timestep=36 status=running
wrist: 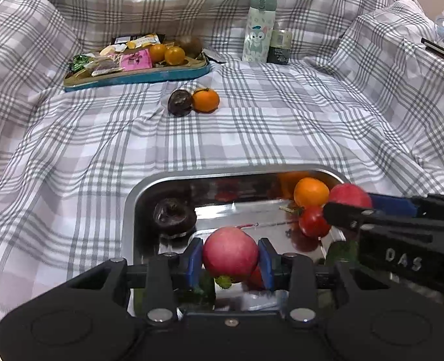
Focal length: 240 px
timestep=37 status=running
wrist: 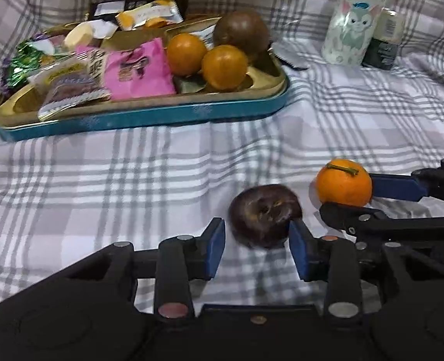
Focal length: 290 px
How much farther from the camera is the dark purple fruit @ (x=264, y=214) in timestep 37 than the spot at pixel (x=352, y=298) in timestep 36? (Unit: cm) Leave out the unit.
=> 10.8
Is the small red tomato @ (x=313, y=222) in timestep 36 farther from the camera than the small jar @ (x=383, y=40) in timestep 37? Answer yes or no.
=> no
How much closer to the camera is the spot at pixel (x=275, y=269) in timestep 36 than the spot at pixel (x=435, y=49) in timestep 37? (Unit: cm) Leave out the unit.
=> 25.2
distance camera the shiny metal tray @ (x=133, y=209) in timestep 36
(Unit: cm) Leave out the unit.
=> 21.6
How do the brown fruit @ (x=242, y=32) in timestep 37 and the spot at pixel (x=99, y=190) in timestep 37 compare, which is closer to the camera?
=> spot at pixel (x=99, y=190) in timestep 37
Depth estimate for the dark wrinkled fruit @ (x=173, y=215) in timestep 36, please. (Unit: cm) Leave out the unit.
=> 22.6
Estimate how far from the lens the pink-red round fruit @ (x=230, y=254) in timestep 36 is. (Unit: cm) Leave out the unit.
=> 13.0
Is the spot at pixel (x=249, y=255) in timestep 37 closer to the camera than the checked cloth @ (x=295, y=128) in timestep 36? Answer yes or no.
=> yes
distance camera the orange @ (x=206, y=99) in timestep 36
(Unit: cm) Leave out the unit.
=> 34.2
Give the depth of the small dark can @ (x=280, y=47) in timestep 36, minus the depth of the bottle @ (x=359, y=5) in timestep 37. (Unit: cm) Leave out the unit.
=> 23.6
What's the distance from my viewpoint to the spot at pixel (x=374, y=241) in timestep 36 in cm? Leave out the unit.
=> 10.7
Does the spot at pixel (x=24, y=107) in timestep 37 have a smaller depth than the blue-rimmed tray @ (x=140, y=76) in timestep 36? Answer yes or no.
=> yes
